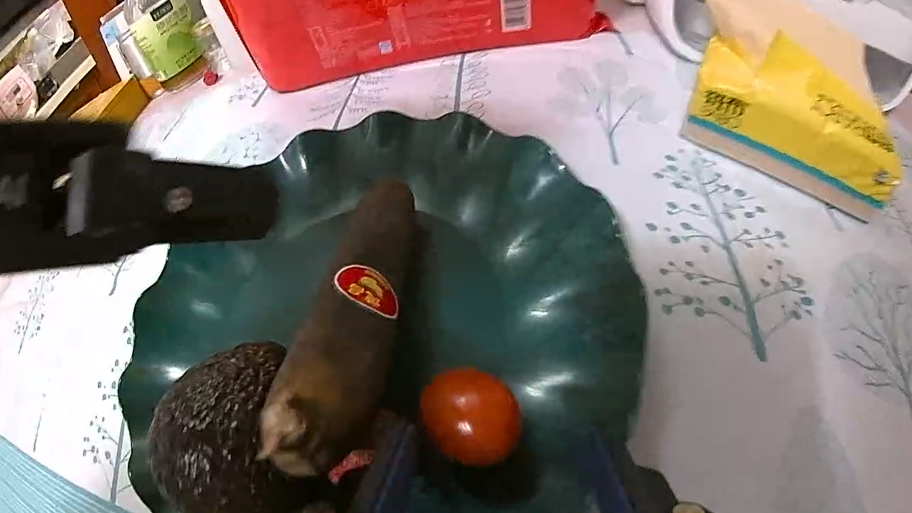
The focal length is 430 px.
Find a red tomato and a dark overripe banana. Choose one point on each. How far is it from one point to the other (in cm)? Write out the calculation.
Red tomato: pixel (470, 415), depth ≈ 13.0 cm
Dark overripe banana: pixel (358, 312), depth ≈ 13.5 cm
Gap in the image plane ≈ 4.8 cm
Depth gap = 13.5 - 13.0 = 0.5 cm
Distance = sqrt(gap in the image plane^2 + depth gap^2) = sqrt(4.8^2 + 0.5^2) = 4.8 cm
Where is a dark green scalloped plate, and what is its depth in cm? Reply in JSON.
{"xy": [571, 227], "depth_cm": 17.8}
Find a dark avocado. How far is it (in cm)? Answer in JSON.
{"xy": [216, 433], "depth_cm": 10.6}
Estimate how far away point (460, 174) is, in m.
0.207
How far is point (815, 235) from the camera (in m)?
0.193
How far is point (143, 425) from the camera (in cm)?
14.5
